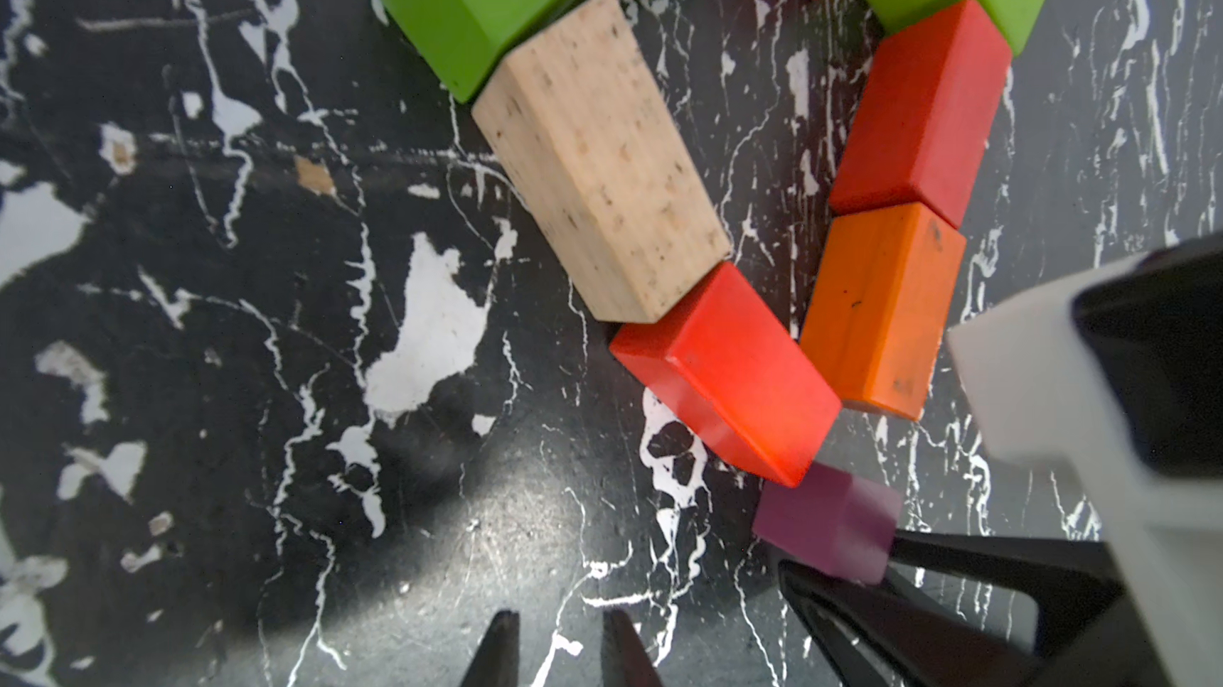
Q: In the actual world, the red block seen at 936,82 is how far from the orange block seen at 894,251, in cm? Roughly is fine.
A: About 5 cm.
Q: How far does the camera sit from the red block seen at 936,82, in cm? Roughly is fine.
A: About 14 cm.
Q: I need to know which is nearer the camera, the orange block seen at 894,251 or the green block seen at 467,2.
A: The green block.
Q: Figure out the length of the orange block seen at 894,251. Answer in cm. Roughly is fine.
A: About 6 cm.
